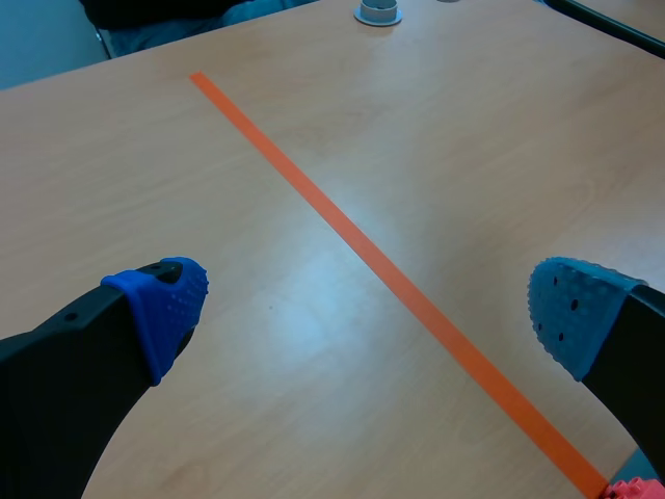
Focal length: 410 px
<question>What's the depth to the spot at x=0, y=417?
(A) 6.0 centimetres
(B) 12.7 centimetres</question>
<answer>A</answer>
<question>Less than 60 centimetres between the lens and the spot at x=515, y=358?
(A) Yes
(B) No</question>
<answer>A</answer>
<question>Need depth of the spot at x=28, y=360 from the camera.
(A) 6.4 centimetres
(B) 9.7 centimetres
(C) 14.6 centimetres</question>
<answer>A</answer>
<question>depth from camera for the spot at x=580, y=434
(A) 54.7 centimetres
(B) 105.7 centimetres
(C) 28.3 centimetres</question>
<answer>C</answer>
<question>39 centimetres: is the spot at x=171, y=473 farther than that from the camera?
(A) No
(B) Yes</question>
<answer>A</answer>
